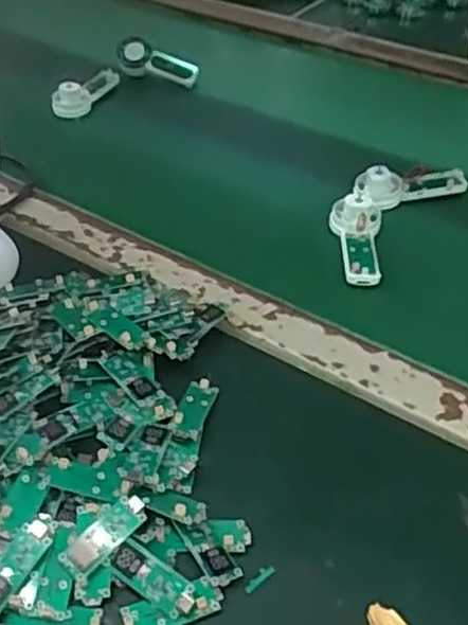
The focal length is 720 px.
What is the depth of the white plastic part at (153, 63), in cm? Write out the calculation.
Endpoints: (117, 48), (194, 85)
Real size ≈ 9.6 cm
Size in pixels = √((194 − 117)² + (85 − 48)²) = 85 px
Depth = focal length × real size ÷ size in pixels = 720 × 9.6 ÷ 85 = 81.3 cm
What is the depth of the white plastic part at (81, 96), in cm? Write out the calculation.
Endpoints: (50, 103), (120, 81)
Real size ≈ 7.8 cm
Size in pixels = √((120 − 50)² + (103 − 81)²) = 73 px
Depth = focal length × real size ÷ size in pixels = 720 × 7.8 ÷ 73 = 76.9 cm
